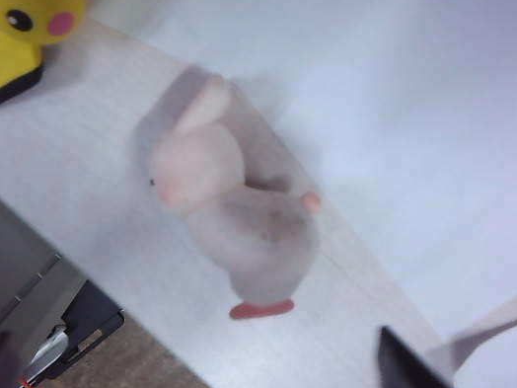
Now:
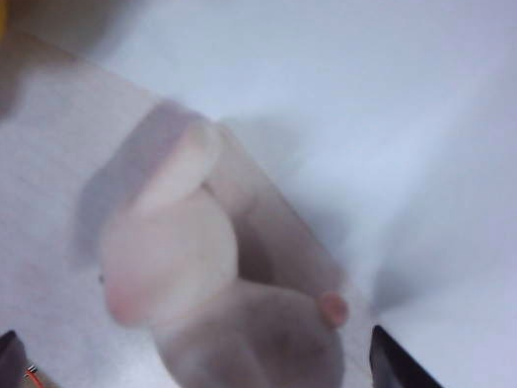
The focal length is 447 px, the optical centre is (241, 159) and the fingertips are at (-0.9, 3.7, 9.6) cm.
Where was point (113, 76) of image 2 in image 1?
[155, 49]
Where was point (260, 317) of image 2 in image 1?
[261, 201]
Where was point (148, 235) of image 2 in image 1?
[186, 145]
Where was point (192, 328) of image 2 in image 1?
[215, 208]
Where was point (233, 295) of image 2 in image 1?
[242, 190]
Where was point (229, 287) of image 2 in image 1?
[239, 185]
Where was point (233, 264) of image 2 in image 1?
[242, 171]
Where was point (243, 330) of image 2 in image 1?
[249, 208]
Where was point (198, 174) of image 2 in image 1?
[218, 107]
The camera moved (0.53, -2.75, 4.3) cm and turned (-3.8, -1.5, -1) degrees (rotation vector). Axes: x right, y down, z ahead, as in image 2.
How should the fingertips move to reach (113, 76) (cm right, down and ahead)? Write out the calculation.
In image 1: (155, 49)
Lens distortion: small
Without the rotation = (155, 49) rotated by (3.8, 1.5, 1) degrees = (168, 16)
Disparity in y = 16 − 76 = -60 px
Pixels from centre = 16 − 159 = -143 px
Depth = (focal length × move down − pixels from centre × move ahead) / disparity = (447 × (-2.75) − (-143) × 4.3) / (-60) = (-1229.25 − (-614.9)) / (-60) = -614.35 / (-60) = 10.2 cm
Right of the camera = (x − centre x) × depth / focal length = (113 − 241) × 10.2 / 447 = -2.9 cm
Down from the camera = (y − centre y) × depth / focal length = (76 − 159) × 10.2 / 447 = -1.9 cm
From the fingertips = (right, down, depth) − fingertips = (-2.9, -1.9, 10.2) − (-0.9, 3.7, 9.6) = (-2.0, -5.6, 0.6) cm
Between the fingers? no
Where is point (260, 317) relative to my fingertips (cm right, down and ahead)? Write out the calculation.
In image 1: (261, 201)
Lens distortion: small
Without the rotation = (261, 201) rotated by (3.8, 1.5, 1) degrees = (272, 172)
Disparity in y = 172 − 317 = -145 px
Pixels from centre = 172 − 159 = 13 px
Depth = (focal length × move down − pixels from centre × move ahead) / disparity = (447 × (-2.75) − 13 × 4.3) / (-145) = (-1229.25 − 55.9) / (-145) = -1285.15 / (-145) = 8.9 cm
Right of the camera = (x − centre x) × depth / focal length = (260 − 241) × 8.9 / 447 = 0.4 cm
Down from the camera = (y − centre y) × depth / focal length = (317 − 159) × 8.9 / 447 = 3.1 cm
From the fingertips = (right, down, depth) − fingertips = (0.4, 3.1, 8.9) − (-0.9, 3.7, 9.6) = (1.3, -0.6, -0.7) cm
Between the fingers? yes
